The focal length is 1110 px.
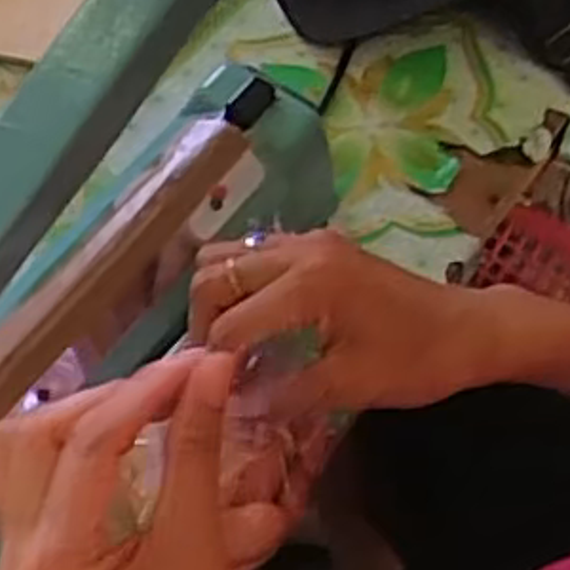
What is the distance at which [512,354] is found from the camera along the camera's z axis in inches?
17.48

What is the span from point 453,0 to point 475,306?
24.4 cm

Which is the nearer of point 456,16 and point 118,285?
point 118,285

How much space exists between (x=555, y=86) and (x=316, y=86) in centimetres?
13.4

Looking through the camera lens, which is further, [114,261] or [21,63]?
[21,63]

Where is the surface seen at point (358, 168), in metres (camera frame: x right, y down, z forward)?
(0.040, -0.064, 0.609)

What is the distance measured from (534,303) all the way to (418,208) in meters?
0.16

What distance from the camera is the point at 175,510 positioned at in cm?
34.1

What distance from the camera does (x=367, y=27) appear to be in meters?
0.63

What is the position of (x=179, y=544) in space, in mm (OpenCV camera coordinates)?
(-32, 78, 341)

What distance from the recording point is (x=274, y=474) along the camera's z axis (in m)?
0.47

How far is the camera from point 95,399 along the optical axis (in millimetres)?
348

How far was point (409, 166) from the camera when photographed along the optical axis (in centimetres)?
61.0

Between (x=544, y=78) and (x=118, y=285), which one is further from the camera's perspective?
(x=544, y=78)

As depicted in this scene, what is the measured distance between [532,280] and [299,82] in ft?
1.85

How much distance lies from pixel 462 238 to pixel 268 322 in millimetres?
197

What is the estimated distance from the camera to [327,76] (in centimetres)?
64.0

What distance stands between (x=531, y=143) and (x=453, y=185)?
1.98 inches

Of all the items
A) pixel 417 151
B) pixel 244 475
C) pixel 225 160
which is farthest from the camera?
pixel 417 151

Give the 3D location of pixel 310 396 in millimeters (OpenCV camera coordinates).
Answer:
(10, 42, 430)

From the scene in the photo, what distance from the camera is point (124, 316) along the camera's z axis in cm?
51.9

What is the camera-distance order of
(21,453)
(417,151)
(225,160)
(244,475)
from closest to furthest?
(21,453) → (244,475) → (225,160) → (417,151)

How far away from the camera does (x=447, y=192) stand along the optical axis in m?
0.60
